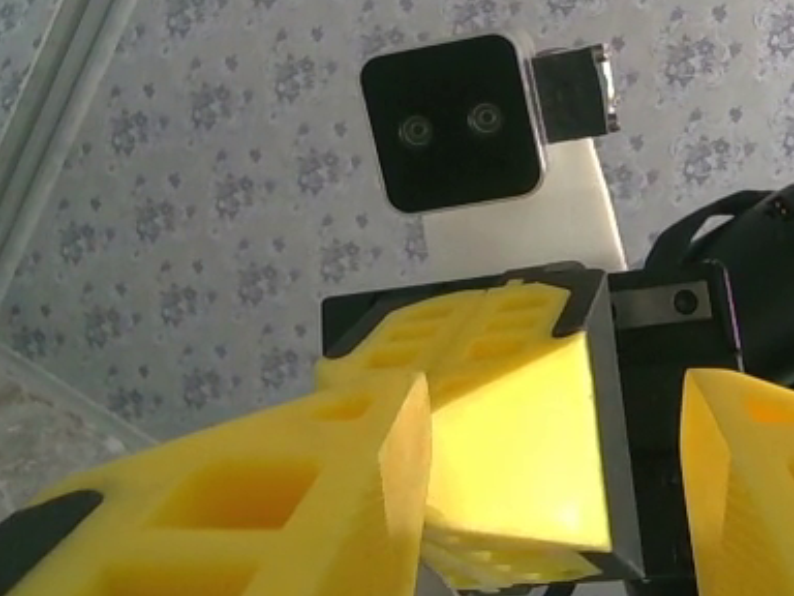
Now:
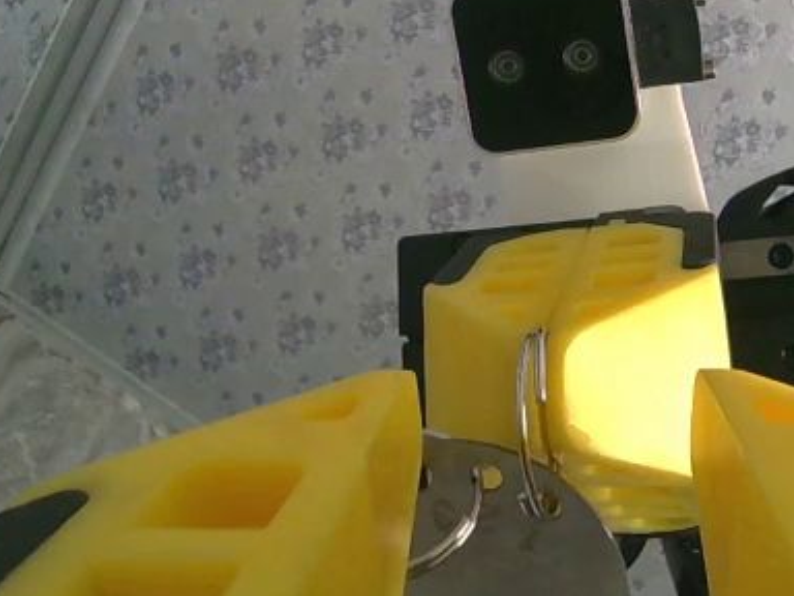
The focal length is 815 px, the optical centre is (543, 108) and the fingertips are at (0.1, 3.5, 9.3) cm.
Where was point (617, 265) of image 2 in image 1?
[496, 333]
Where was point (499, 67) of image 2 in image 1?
[409, 131]
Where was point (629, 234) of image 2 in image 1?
[521, 296]
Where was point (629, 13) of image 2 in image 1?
[531, 74]
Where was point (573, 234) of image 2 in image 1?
[471, 297]
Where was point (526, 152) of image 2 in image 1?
[440, 211]
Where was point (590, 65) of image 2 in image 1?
[494, 126]
